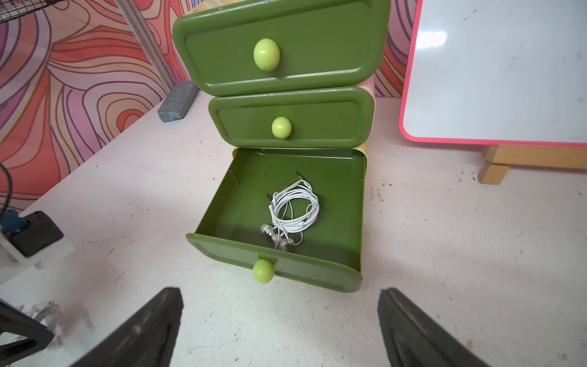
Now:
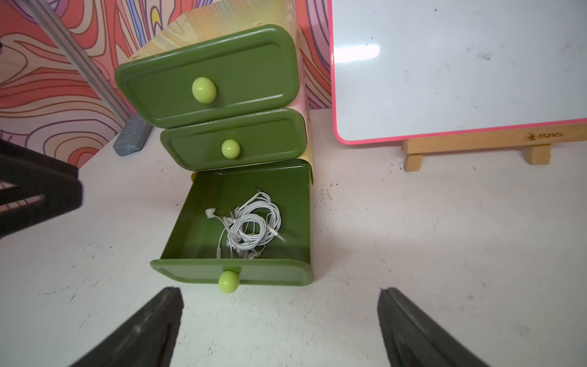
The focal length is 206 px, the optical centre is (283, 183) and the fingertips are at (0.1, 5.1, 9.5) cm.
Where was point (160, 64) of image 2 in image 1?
[224, 19]
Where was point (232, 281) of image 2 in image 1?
[267, 272]
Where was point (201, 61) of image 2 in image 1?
[270, 19]
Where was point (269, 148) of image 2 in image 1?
[325, 132]
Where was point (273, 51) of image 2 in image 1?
[361, 10]
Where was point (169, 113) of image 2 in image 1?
[222, 78]
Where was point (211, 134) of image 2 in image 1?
[262, 108]
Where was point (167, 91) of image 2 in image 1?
[225, 53]
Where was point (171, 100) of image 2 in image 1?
[228, 64]
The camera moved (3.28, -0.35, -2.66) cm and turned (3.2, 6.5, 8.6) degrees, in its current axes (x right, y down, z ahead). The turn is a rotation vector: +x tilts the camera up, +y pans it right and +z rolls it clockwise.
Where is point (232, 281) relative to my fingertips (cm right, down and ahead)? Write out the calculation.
Match in image 1: (267, 272)
Lens distortion: small
Corrected for the turn = (267, 272) rotated by (-3.2, -6.5, -8.6) degrees = (258, 290)
Shift in x = 258 - 232 = 26 px
Pixels from centre = 258 - 283 = -25 px
Depth = (focal length · move right - pixels from centre · move ahead) / shift = (206 · 3.28 - (-25) · (-2.66)) / 26 = (675.68 - 66.5) / 26 = 609.18 / 26 = 23.4 cm
Right of the camera ≈ -5.8 cm
Down from the camera ≈ 10.5 cm
From the fingertips = (right, down, depth) - fingertips = (-5.8, 10.5, 23.4) - (0.1, 5.1, 9.5) = (-5.9, 5.4, 13.9) cm
Would closing now pinch that exact spot? no
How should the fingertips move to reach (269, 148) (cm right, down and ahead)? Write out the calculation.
Match in image 1: (325, 132)
Lens distortion: small
Corrected for the turn = (325, 132) rotated by (-3.2, -6.5, -8.6) degrees = (294, 141)
Shift in x = 294 - 269 = 25 px
Pixels from centre = 294 - 283 = 11 px
Depth = (focal length · move right - pixels from centre · move ahead) / shift = (206 · 3.28 - 11 · (-2.66)) / 25 = (675.68 - (-29.26)) / 25 = 704.94 / 25 = 28.2 cm
Right of the camera ≈ -1.9 cm
Down from the camera ≈ -4.5 cm
From the fingertips = (right, down, depth) - fingertips = (-1.9, -4.5, 28.2) - (0.1, 5.1, 9.5) = (-2.0, -9.6, 18.7) cm
Would closing now pinch that exact spot? no
